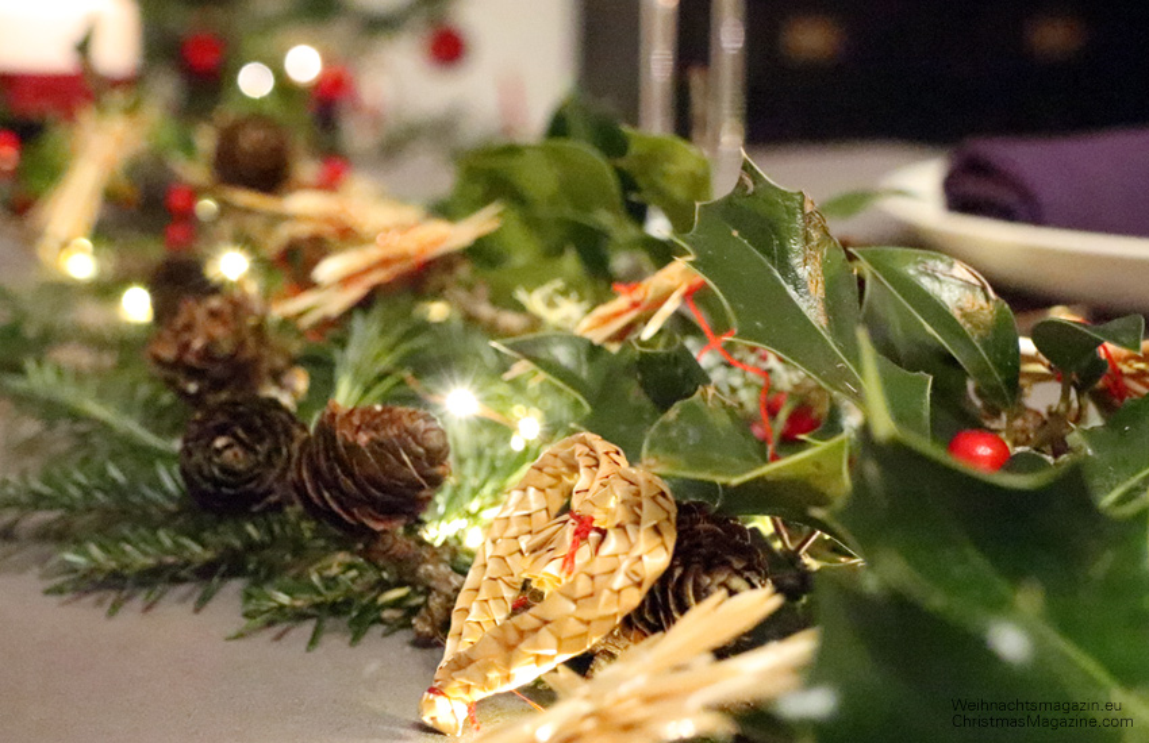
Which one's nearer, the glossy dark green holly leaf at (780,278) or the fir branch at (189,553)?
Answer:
Of the glossy dark green holly leaf at (780,278) and the fir branch at (189,553), the camera is closer to the glossy dark green holly leaf.
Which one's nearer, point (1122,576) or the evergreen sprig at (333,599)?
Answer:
Of point (1122,576) and the evergreen sprig at (333,599), the camera is closer to point (1122,576).
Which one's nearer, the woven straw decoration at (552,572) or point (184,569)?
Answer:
Of the woven straw decoration at (552,572) and point (184,569), the camera is closer to the woven straw decoration at (552,572).
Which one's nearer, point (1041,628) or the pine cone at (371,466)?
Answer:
Of point (1041,628) and the pine cone at (371,466), the camera is closer to point (1041,628).
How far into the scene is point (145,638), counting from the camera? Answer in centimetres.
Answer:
The camera is separated from point (145,638) by 27.7 centimetres.
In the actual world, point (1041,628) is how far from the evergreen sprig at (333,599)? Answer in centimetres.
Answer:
The Euclidean distance from point (1041,628) to the evergreen sprig at (333,599) measures 13.6 centimetres.
